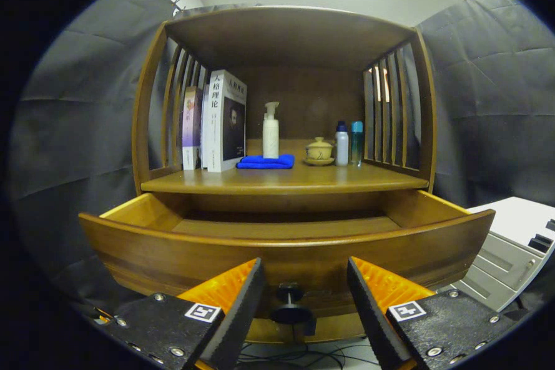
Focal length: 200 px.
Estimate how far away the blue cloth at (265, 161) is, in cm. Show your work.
Real span ≈ 13.9 cm
Opposite edges: (240, 161), (294, 161)
Span in pixels = 294 − 240 = 54 px
Distance from the camera = focal length × real span ÷ span in pixels = 200 × 13.9 ÷ 54 = 51.5 cm
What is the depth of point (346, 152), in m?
0.56
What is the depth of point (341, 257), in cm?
15.5
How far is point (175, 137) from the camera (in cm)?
41.0
